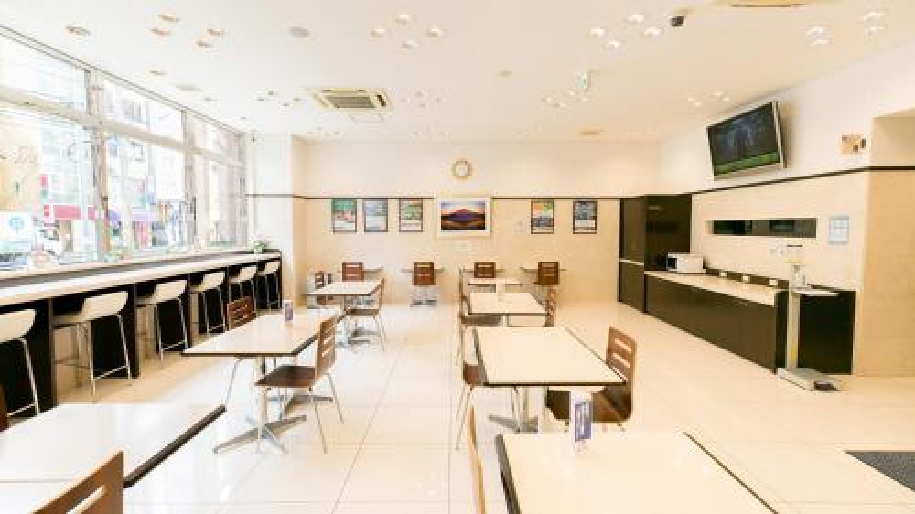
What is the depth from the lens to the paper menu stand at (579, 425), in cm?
161.1
